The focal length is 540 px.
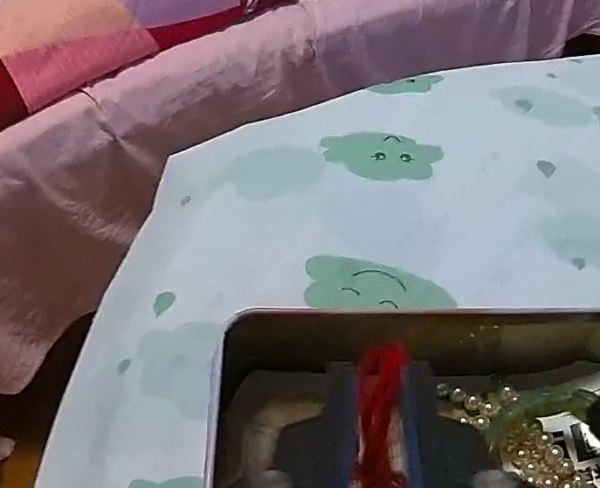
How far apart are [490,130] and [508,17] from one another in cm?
93.2

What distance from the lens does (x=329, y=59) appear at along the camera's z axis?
2.742 ft

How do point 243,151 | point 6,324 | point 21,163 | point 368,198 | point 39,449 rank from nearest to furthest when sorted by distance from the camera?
point 368,198 → point 243,151 → point 21,163 → point 6,324 → point 39,449

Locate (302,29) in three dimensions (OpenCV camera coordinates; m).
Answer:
(-0.002, -0.339, 0.808)

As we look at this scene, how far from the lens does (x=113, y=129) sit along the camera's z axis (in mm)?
675

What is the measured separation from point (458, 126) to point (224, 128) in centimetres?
51.4

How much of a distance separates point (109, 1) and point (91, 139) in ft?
0.661

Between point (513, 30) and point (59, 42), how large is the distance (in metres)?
0.950

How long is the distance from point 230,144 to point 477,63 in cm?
92.0

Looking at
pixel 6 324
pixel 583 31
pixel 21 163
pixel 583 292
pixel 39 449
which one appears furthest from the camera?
pixel 583 31

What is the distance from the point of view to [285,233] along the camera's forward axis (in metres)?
0.259

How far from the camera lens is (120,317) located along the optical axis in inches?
9.43

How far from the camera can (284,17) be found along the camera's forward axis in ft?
2.646

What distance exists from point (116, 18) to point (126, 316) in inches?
22.98

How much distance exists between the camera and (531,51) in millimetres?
1187

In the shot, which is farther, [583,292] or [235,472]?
[583,292]

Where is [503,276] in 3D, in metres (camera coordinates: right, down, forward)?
(0.094, 0.016, 0.238)

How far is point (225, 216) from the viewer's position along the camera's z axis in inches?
10.62

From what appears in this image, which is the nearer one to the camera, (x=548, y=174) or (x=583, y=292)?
(x=583, y=292)

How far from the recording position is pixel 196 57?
0.729 meters

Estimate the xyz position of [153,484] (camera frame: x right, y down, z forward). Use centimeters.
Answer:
(-5.4, 8.4, 17.3)

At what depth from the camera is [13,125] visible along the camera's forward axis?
24.35 inches
